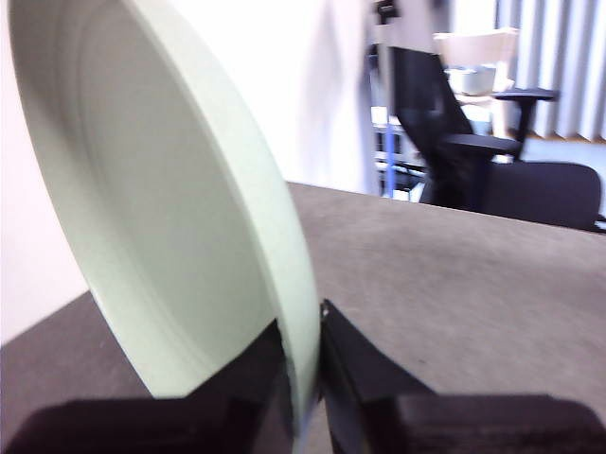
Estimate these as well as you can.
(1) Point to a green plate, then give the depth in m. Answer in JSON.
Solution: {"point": [171, 218], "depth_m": 0.188}
